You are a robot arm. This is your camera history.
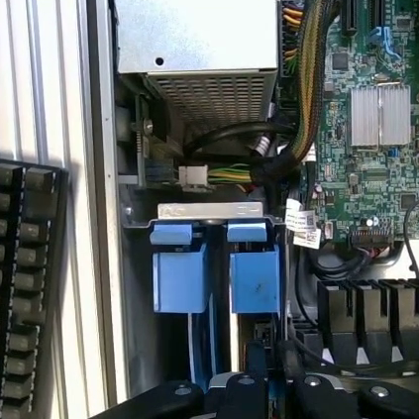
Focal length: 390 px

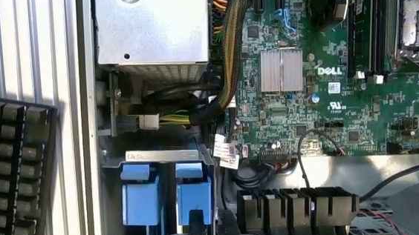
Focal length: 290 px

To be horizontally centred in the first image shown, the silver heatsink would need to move left.
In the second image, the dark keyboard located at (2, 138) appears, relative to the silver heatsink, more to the left.
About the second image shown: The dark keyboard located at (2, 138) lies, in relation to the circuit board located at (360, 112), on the left side of it in the image.
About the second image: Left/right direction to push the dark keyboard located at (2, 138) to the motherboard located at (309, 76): right.
